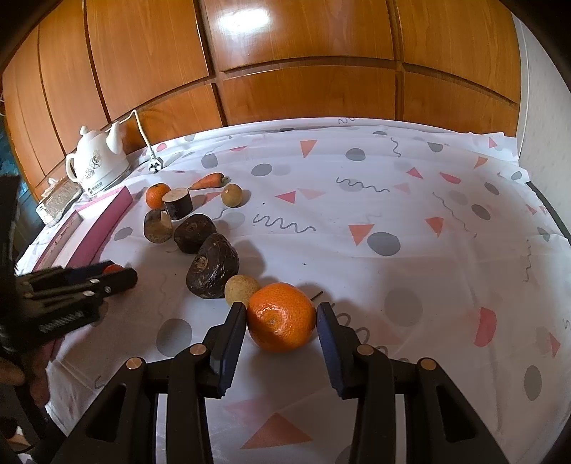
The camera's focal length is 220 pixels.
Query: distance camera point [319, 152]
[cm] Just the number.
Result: 30.0
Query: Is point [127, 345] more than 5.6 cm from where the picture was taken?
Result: Yes.
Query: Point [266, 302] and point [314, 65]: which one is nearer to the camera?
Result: point [266, 302]
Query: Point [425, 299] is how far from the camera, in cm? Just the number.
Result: 13.2
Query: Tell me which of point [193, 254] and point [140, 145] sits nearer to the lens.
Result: point [193, 254]
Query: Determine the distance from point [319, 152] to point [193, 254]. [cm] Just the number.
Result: 22.8
